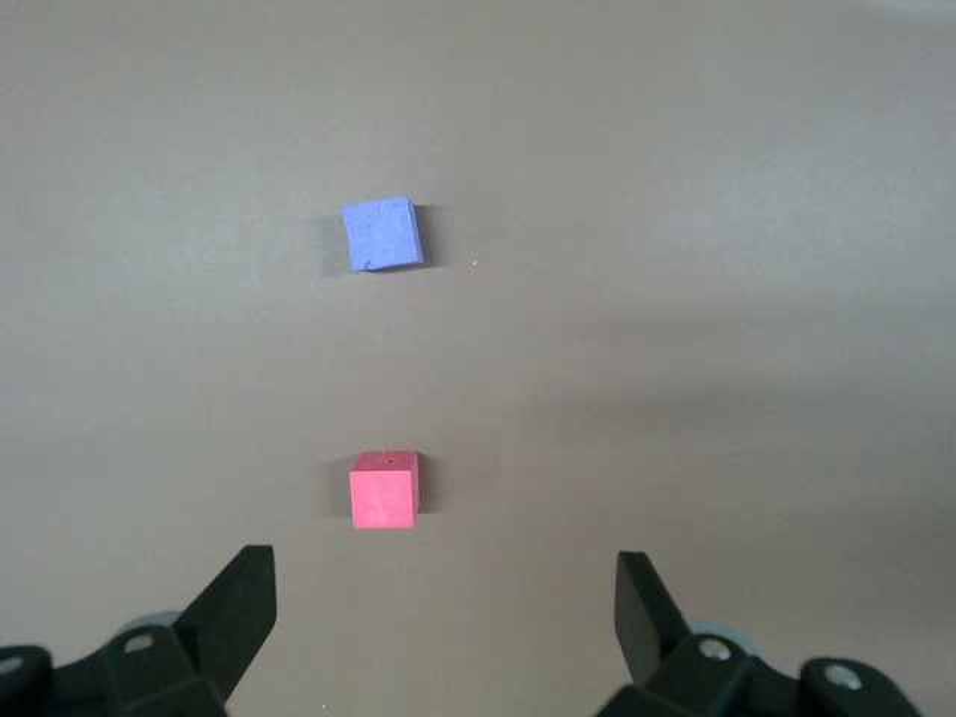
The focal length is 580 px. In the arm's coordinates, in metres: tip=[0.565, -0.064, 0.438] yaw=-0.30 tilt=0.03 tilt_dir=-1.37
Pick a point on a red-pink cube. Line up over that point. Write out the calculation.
Red-pink cube: pixel (383, 478)
Where the gripper would land: (467, 376)
Offset right in the picture: about -0.084 m
Offset up in the picture: about -0.092 m
Picture right, in the arm's axes = (cos(yaw), sin(yaw)) = (cos(-0.30), sin(-0.30)) = (0.955, -0.296)
Picture up, in the arm's axes = (-sin(yaw), cos(yaw)) = (0.296, 0.955)
Move = offset right * picture right + offset up * picture up = -0.084 * (0.955, -0.296) + (-0.092) * (0.296, 0.955) = (-0.107, -0.063) m
New position = tip + move = (0.565, -0.064) + (-0.107, -0.063) = (0.458, -0.127) m
Distance to move = sqrt((-0.107)^2 + (-0.063)^2) = 0.124 m
Lined up to begin with (within 0.02 m)? 0.124 >= 0.02, so no
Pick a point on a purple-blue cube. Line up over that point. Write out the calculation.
Purple-blue cube: pixel (380, 227)
Where the gripper would land: (467, 376)
Offset right in the picture: about -0.074 m
Offset up in the picture: about 0.146 m
Picture right, in the arm's axes = (cos(yaw), sin(yaw)) = (cos(-0.30), sin(-0.30)) = (0.955, -0.296)
Picture up, in the arm's axes = (-sin(yaw), cos(yaw)) = (0.296, 0.955)
Move = offset right * picture right + offset up * picture up = -0.074 * (0.955, -0.296) + 0.146 * (0.296, 0.955) = (-0.027, 0.161) m
New position = tip + move = (0.565, -0.064) + (-0.027, 0.161) = (0.538, 0.097) m
Distance to move = sqrt((-0.027)^2 + 0.161^2) = 0.163 m
Lined up to begin with (within 0.02 m)? 0.163 >= 0.02, so no
